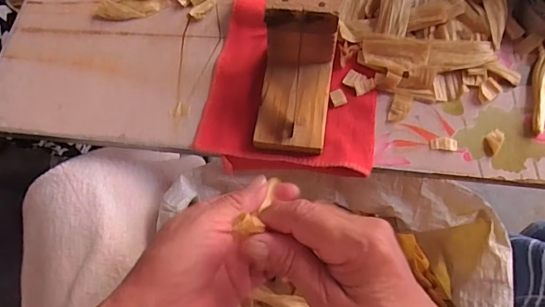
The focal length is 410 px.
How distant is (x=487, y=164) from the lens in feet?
1.154

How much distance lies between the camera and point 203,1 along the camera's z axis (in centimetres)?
43.5

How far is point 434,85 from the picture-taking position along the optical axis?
37.9 cm

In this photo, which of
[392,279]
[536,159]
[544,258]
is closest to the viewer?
[392,279]

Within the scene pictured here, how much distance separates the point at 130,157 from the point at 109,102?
0.188 ft

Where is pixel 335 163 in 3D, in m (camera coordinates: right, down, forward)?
(0.054, 0.008, 0.351)

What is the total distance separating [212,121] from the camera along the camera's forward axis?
38.1cm

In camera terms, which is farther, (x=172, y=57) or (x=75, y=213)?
(x=172, y=57)

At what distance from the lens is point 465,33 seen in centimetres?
39.2

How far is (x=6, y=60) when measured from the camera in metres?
0.421

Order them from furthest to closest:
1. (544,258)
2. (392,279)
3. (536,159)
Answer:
(544,258), (536,159), (392,279)

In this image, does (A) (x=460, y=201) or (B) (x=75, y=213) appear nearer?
(B) (x=75, y=213)

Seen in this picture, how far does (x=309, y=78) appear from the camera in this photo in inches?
14.72

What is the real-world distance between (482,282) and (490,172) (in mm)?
106

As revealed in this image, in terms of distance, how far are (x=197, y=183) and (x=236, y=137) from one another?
61mm

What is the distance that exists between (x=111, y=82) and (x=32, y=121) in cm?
8.0

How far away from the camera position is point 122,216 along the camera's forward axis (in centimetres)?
36.9

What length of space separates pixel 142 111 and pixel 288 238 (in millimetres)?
227

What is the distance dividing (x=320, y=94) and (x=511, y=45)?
19.8cm

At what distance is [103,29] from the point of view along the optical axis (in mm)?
434

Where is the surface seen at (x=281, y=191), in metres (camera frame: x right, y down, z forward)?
(0.007, 0.029, 0.315)

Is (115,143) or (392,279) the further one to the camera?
(115,143)

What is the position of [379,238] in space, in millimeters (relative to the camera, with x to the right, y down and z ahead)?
(56, 45, 213)
